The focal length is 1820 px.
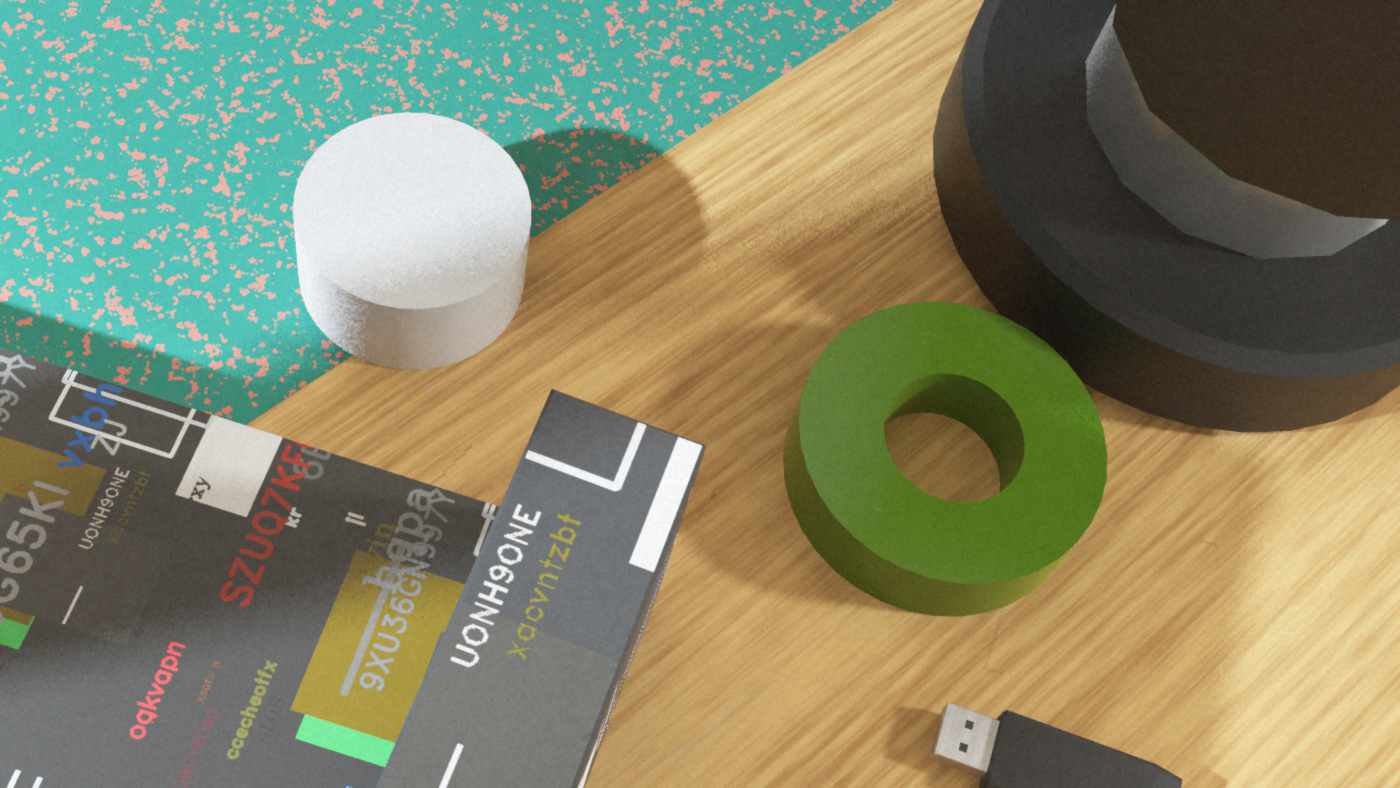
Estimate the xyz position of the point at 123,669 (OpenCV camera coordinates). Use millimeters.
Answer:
(-110, 53, 348)

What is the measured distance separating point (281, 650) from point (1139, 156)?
217 millimetres

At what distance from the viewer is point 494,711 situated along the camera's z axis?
0.296 meters

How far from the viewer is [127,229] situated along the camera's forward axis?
1.376 ft

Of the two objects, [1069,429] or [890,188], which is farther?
[890,188]

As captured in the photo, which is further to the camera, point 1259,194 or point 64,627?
point 1259,194

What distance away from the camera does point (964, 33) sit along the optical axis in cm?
48.4

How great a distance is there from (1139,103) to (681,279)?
0.113m

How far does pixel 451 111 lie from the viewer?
0.448 meters

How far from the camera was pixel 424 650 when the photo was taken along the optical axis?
358 millimetres

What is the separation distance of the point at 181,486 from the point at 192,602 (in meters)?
0.025

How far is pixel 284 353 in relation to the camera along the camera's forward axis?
0.410m

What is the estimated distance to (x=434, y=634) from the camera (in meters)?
0.360

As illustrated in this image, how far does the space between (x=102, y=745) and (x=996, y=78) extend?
0.248 meters

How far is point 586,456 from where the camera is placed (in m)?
0.321

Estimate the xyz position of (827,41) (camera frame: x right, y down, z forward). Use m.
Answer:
(0.033, -0.092, 0.476)

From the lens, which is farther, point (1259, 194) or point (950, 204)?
point (950, 204)

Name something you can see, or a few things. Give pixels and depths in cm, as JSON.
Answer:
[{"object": "plug", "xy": [1036, 754], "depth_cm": 38.2}, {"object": "cap", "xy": [411, 239], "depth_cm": 39.7}]
